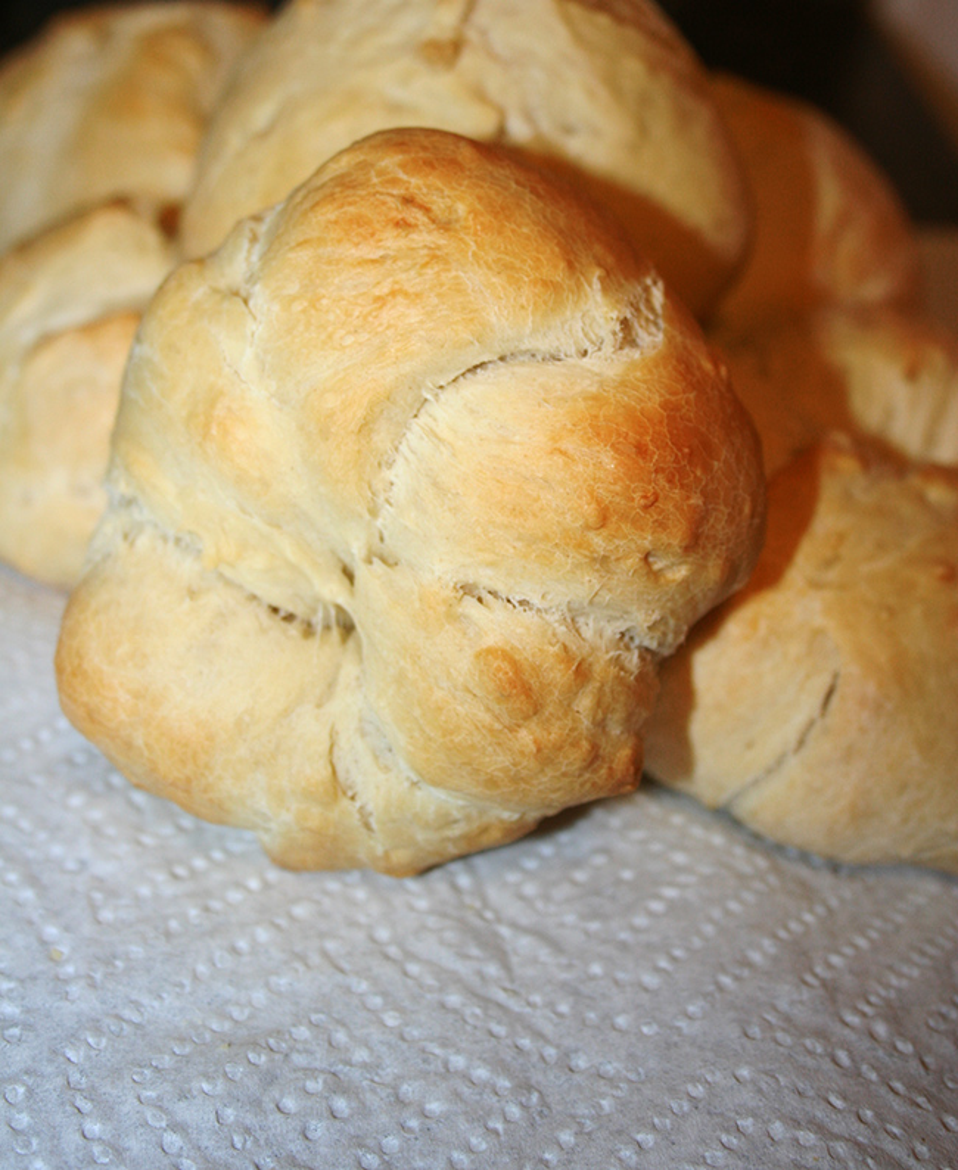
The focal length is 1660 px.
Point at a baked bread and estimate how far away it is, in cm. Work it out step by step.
Location: (404, 513)
Opposite edges: (239, 820), (575, 201)
Apparent span = sqrt((575 - 239)^2 + (820 - 201)^2) = 704 px
True span: about 9.2 cm
Depth = focal length * true span / apparent span = 1660 * 9.2 / 704 = 21.7 cm
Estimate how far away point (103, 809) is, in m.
0.245
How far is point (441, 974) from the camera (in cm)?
22.8
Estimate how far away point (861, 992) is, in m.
0.232
